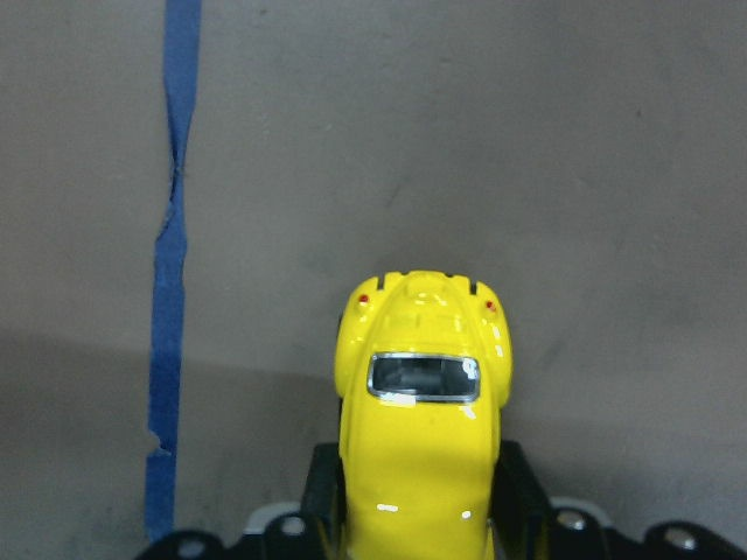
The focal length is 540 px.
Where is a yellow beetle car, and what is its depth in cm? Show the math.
Position in the image: (424, 341)
Edge pixels: (341, 415), (498, 415)
Apparent size = 498 - 341 = 157 px
True size ≈ 3.9 cm
Depth = focal length × true size / apparent size = 540 × 3.9 / 157 = 13.4 cm
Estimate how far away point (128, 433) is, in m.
0.173
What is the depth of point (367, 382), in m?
0.129
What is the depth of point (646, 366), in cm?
15.4
